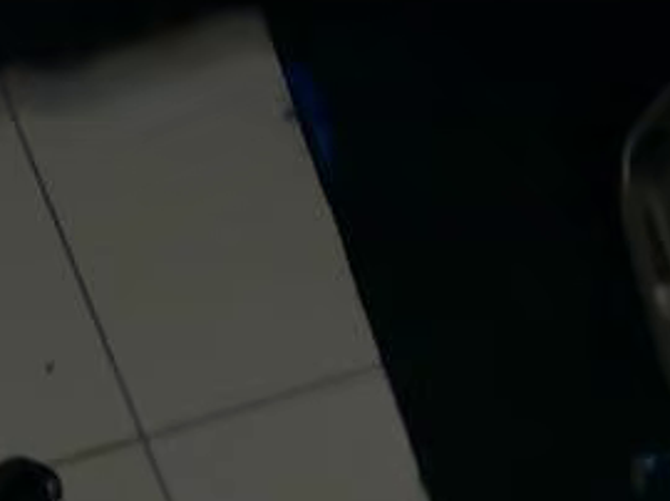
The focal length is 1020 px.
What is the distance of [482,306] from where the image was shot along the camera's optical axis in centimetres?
54.5

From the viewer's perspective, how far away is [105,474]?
0.618 meters

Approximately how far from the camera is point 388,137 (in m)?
0.540

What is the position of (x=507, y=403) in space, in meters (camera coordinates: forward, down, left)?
(0.550, 0.083, -0.094)

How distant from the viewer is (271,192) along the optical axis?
56.1cm

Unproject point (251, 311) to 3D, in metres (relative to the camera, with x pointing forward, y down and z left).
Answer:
(0.579, 0.035, 0.048)

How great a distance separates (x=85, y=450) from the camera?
61.7 centimetres

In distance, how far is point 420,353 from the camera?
0.556m

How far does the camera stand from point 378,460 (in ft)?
1.887

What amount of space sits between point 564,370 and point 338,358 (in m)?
0.123

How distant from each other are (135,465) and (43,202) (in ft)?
0.557

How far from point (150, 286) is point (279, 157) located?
0.110 metres

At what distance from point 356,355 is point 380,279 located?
0.047 m

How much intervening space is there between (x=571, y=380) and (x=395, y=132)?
161mm

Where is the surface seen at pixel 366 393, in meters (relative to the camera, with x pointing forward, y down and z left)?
(0.570, 0.081, -0.017)

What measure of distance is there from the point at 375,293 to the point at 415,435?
0.084m

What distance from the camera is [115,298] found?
0.595 m

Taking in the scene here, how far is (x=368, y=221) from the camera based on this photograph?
0.549 metres
